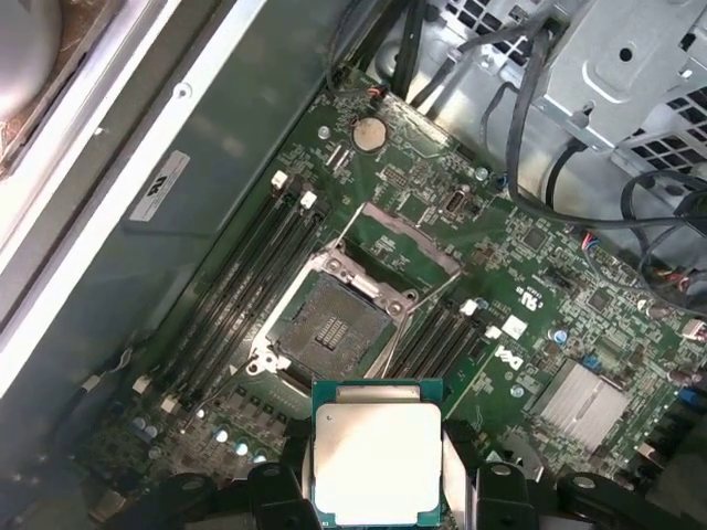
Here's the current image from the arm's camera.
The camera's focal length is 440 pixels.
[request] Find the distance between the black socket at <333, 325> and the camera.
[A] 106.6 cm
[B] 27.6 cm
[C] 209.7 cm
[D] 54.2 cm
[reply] B
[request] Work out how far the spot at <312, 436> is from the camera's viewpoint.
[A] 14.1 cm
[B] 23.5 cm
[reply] A
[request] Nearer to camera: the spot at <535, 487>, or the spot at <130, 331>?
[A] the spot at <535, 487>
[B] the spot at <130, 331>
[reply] A
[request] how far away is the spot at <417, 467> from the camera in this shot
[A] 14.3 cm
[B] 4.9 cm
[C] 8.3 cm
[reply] A
